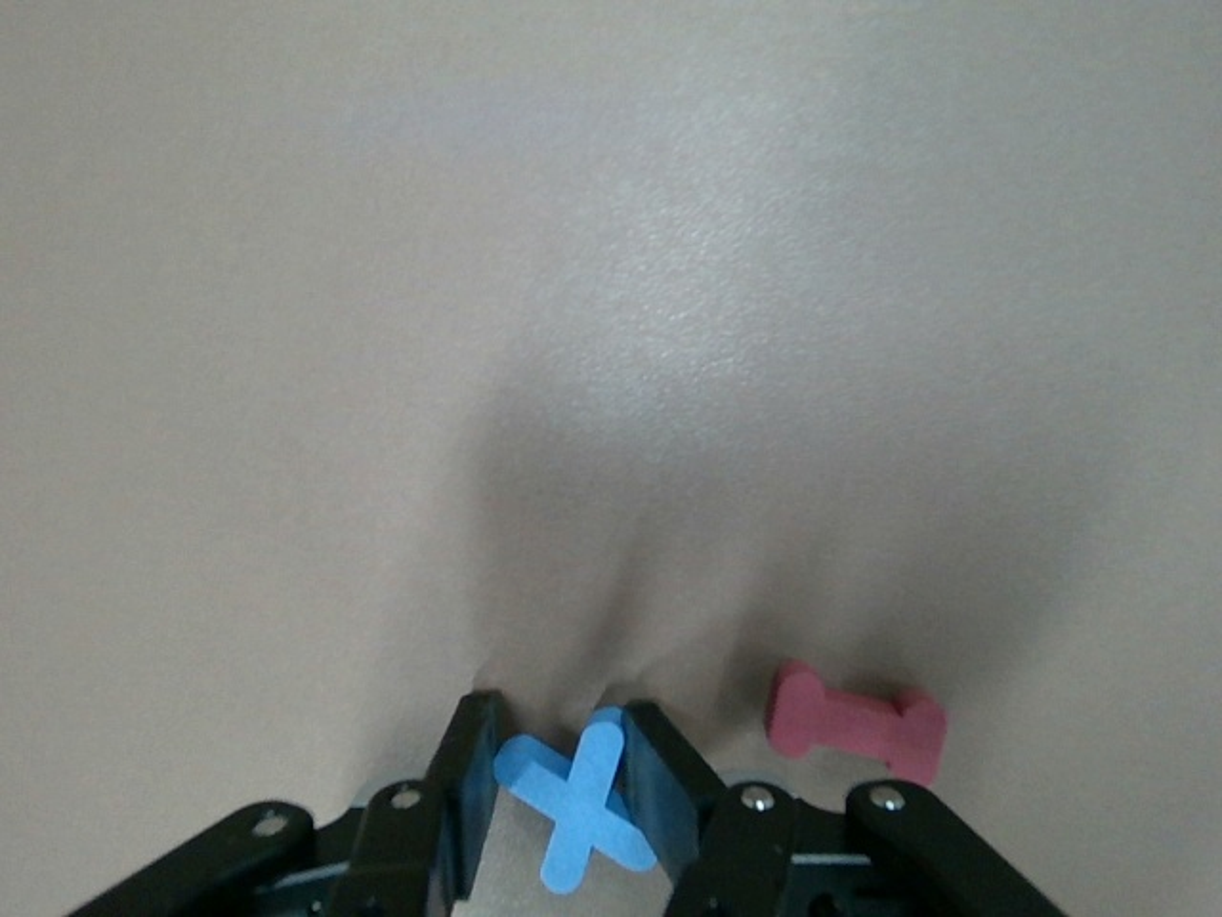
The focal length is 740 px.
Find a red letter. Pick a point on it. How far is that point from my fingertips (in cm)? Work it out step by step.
Where the fingertips would meet: at (566, 730), depth ~ 16.4 cm
Red letter: at (858, 723), depth ~ 14.1 cm
Ahead = object depth - fingertip depth = 14.1 - 16.4 = -2.3 cm
Right of the fingertips ~ 5.7 cm
Down from the fingertips ~ -1.0 cm
Total distance = sqrt(ahead**2 + right**2 + down**2) = sqrt((-2.3)**2 + 5.7**2 + (-1.0)**2) = 6.2 cm
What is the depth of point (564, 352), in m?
0.150
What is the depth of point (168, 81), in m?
0.155
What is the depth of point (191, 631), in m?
0.160
